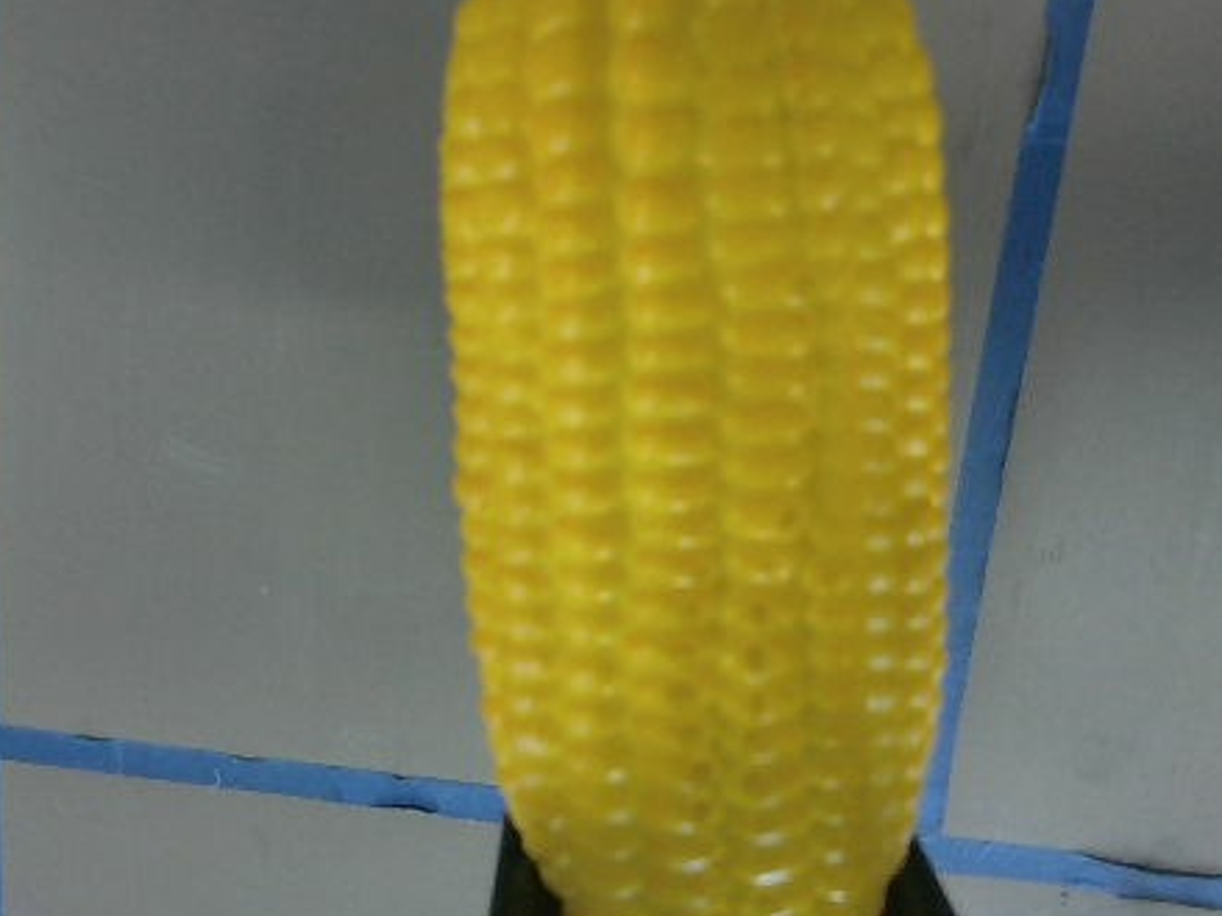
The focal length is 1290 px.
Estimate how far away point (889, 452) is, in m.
0.110
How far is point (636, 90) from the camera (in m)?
0.104
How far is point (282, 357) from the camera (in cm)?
29.6
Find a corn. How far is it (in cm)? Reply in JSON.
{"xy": [700, 299], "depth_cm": 10.5}
